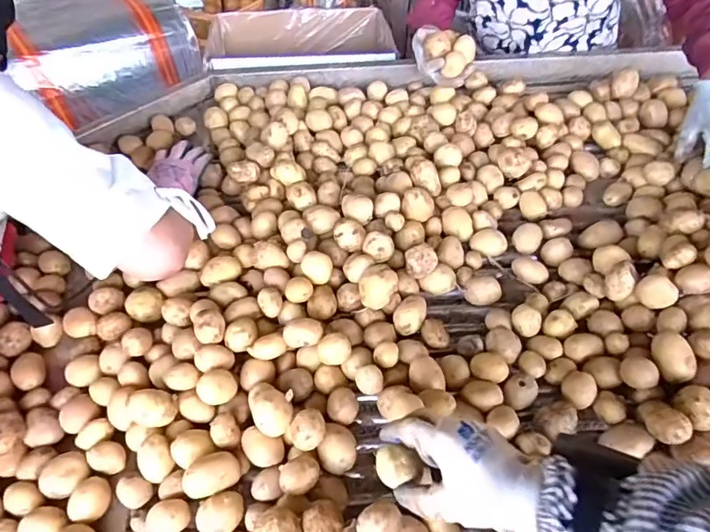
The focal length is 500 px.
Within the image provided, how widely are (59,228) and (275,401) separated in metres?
0.310

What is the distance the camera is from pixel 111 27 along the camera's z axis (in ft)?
3.992

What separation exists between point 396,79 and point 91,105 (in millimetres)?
783

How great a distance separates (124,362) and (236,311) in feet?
0.497

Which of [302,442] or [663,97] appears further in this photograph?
[663,97]

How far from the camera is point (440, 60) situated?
0.839 metres

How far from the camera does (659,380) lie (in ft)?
1.901

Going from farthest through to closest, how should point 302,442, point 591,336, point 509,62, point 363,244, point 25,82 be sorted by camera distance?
1. point 25,82
2. point 509,62
3. point 363,244
4. point 591,336
5. point 302,442

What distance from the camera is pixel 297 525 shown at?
48.0 cm

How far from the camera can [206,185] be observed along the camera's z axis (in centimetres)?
82.9

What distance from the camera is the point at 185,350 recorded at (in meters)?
0.605

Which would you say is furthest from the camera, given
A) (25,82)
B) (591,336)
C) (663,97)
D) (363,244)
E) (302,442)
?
(25,82)

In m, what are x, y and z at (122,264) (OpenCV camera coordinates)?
(-0.274, -0.002, 0.592)

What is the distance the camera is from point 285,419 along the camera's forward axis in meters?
0.547

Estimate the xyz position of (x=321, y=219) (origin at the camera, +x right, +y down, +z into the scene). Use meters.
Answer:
(-0.048, -0.066, 0.723)

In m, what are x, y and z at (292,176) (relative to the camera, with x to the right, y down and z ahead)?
(-0.097, -0.139, 0.777)

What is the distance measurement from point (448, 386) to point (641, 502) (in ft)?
0.915

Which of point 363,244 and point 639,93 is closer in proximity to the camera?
point 363,244

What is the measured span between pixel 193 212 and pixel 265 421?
11.09 inches

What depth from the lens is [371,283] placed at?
2.124ft

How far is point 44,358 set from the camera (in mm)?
673

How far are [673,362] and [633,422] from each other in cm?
8.2

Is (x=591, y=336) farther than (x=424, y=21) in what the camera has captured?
No
